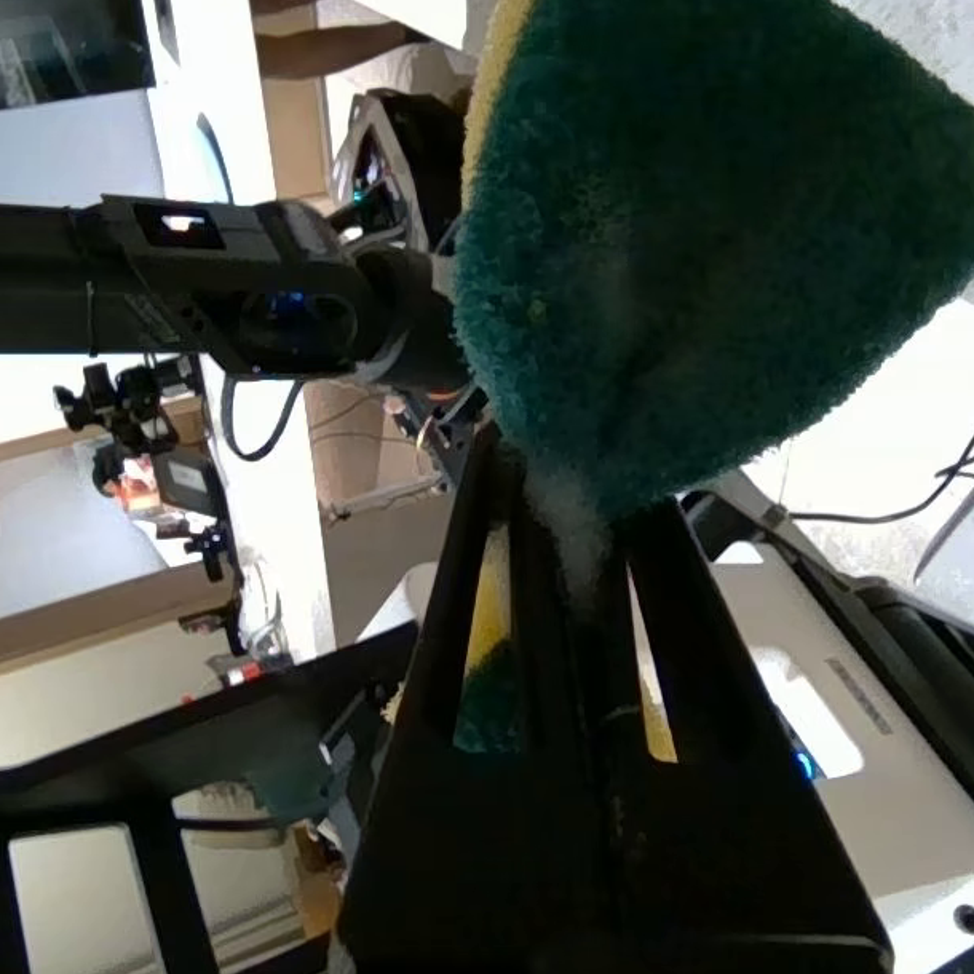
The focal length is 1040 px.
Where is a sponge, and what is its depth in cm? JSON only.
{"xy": [744, 192], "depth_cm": 9.2}
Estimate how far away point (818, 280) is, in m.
0.094
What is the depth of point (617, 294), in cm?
9.5
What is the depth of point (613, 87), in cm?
9.1
